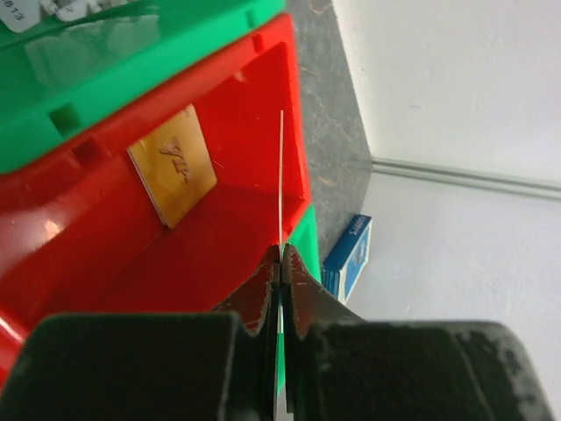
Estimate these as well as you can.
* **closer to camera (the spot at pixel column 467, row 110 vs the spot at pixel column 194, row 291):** spot at pixel column 194, row 291
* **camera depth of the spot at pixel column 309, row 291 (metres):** 0.094
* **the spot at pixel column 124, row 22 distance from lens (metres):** 0.131
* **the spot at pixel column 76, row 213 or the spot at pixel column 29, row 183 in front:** spot at pixel column 29, row 183
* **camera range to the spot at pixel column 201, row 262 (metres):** 0.200
